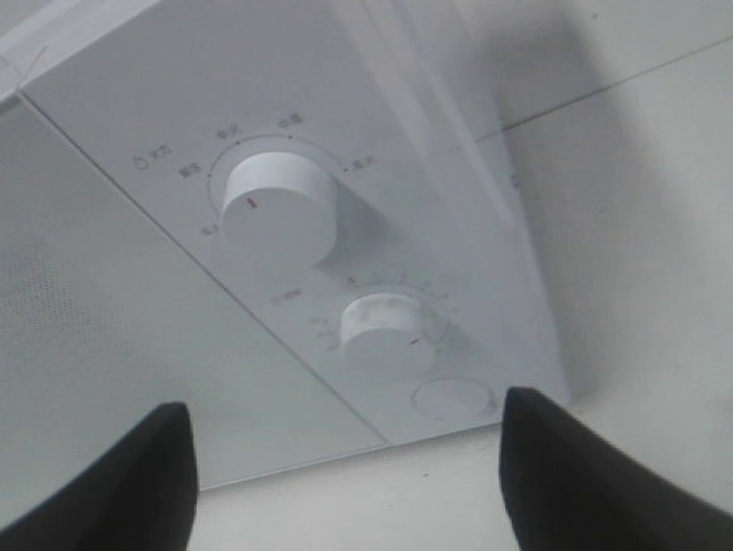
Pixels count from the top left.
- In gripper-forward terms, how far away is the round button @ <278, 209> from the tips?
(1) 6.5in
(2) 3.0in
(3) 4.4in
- (2) 3.0in
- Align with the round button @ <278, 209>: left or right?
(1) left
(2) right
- (1) left
